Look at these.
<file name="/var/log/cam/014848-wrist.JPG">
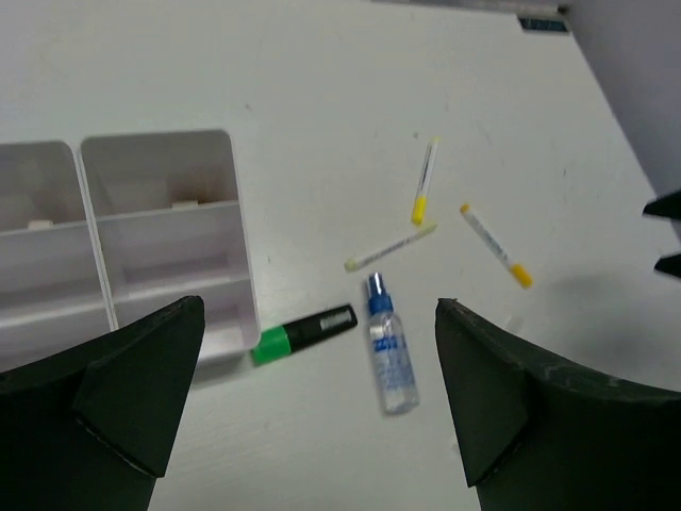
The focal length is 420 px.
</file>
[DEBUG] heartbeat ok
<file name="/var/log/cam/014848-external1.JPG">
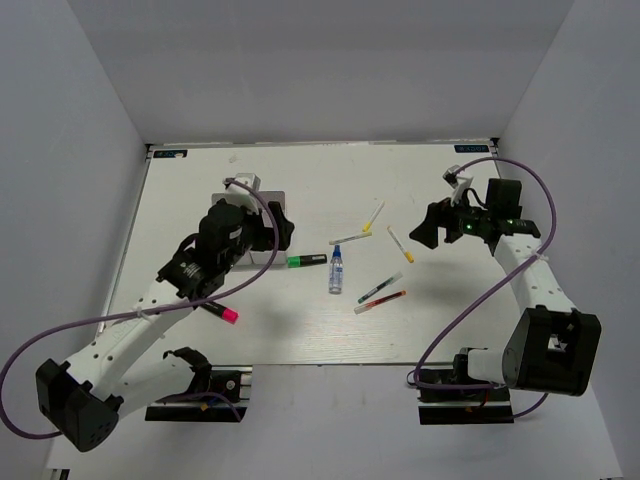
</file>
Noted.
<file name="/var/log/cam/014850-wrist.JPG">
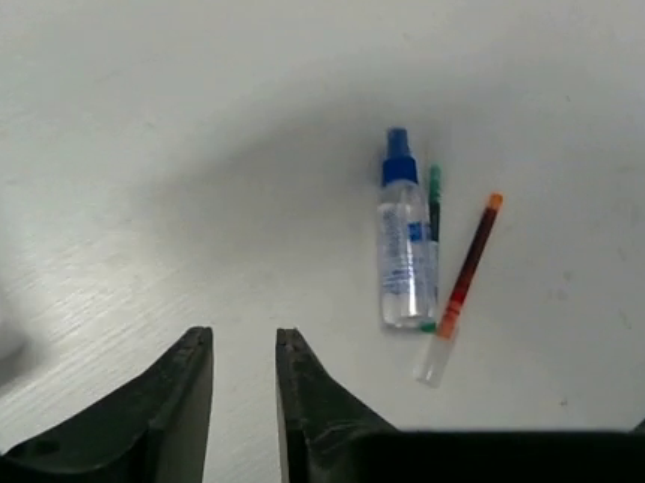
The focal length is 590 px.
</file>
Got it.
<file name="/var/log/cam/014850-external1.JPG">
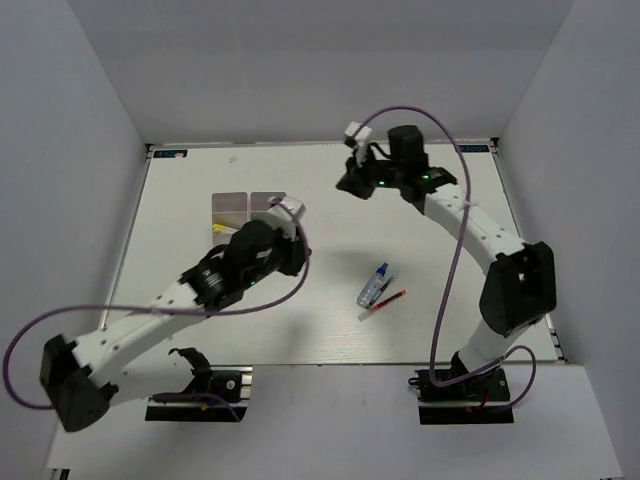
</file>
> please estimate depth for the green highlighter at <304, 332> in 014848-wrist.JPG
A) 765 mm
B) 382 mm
B
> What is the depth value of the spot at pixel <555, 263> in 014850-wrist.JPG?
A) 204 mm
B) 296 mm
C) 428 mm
C
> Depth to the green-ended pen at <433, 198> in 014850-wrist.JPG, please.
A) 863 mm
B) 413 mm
B
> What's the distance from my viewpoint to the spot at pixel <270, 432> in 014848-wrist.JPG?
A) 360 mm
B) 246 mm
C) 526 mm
A
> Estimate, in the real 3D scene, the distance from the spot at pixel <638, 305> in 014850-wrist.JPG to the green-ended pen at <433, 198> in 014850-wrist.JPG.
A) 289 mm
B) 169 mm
B
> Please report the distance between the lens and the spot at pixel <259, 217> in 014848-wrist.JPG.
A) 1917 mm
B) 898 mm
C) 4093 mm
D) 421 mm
D
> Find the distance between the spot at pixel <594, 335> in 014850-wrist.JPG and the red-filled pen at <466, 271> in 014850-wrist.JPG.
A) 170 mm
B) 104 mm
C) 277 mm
B
